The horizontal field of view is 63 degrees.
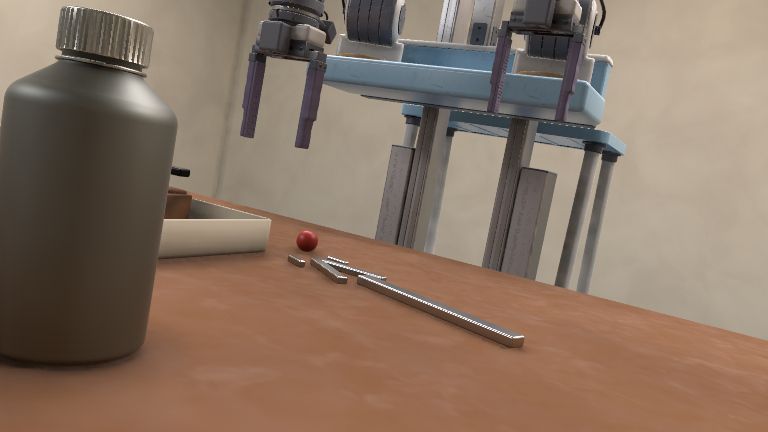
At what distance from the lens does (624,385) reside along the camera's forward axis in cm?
46.7

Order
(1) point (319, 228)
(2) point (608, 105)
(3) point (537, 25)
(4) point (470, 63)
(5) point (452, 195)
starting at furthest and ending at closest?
(5) point (452, 195)
(2) point (608, 105)
(4) point (470, 63)
(1) point (319, 228)
(3) point (537, 25)

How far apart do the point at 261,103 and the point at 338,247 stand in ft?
13.257

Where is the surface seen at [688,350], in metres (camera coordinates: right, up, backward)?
(0.308, -0.136, -0.628)

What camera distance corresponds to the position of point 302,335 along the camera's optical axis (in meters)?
0.443

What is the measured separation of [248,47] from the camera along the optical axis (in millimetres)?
4783

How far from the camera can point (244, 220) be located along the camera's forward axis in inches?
27.07

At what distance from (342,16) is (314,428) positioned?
4.355 m

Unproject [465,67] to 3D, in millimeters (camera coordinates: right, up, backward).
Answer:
(163, 297, -1241)

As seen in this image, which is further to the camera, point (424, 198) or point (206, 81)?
point (206, 81)

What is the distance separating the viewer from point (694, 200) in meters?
3.315

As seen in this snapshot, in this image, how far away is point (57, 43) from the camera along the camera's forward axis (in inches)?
12.68

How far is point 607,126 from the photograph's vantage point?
3.528 m

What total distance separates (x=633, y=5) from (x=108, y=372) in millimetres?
3718

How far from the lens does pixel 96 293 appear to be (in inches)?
12.44

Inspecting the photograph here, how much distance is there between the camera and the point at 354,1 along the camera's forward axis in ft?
3.884

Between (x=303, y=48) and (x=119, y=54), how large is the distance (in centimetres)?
45.7

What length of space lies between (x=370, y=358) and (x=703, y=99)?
3.421 meters

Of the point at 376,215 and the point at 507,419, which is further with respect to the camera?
the point at 376,215

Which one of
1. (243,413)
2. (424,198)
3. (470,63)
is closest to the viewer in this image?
(243,413)

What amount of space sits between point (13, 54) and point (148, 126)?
3.689 meters

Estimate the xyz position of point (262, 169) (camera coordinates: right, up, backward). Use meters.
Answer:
(-0.921, 0.352, -4.709)
